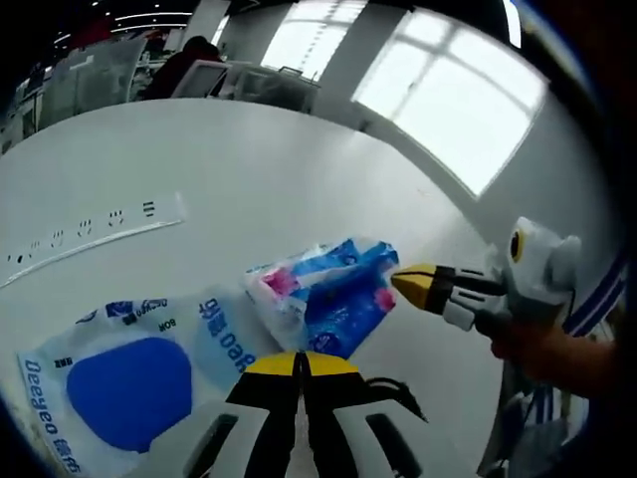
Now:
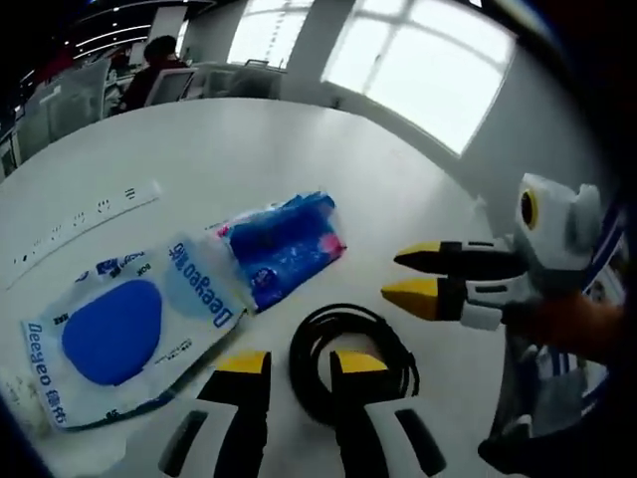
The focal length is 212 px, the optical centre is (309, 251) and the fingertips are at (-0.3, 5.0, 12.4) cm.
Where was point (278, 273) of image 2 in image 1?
[340, 338]
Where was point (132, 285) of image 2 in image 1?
[153, 342]
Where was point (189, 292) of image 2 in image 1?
[226, 364]
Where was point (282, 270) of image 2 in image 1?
[343, 334]
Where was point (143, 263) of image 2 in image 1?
[167, 317]
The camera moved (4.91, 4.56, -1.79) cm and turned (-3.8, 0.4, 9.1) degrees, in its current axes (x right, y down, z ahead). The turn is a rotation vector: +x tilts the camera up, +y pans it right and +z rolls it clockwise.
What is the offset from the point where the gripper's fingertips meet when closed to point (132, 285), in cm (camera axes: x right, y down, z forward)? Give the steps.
Same point in image 1: (153, 342)
Lens distortion: too large to triangulate
Depth ≈ 13.0 cm
Right of the camera ≈ -14.9 cm
Down from the camera ≈ 2.8 cm
Offset = (right, down, depth) - fingertips = (-14.9, 2.8, 13.0) - (-0.3, 5.0, 12.4) = (-14.6, -2.2, 0.6) cm
Would the fingertips close on that exact spot? no
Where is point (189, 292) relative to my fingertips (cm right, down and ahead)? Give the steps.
Same point in image 1: (226, 364)
Lens distortion: too large to triangulate
Depth ≈ 14.5 cm
Right of the camera ≈ -9.4 cm
Down from the camera ≈ 3.2 cm
Offset = (right, down, depth) - fingertips = (-9.4, 3.2, 14.5) - (-0.3, 5.0, 12.4) = (-9.1, -1.8, 2.1) cm
Would the fingertips close on that exact spot? no
